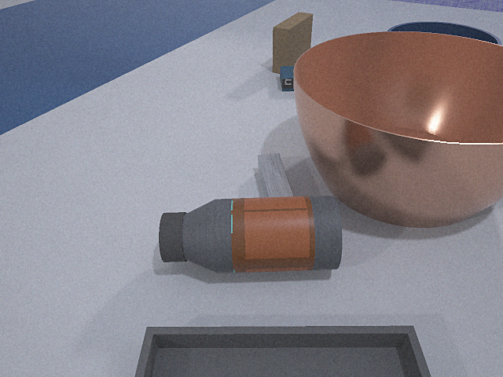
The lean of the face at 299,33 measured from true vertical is 0°.
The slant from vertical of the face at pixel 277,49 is 0°.
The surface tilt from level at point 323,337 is 89°.
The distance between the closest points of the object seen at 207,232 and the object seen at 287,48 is 0.267 m.
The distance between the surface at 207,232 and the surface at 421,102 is 0.246 m.
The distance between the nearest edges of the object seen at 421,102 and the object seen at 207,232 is 0.018 m.
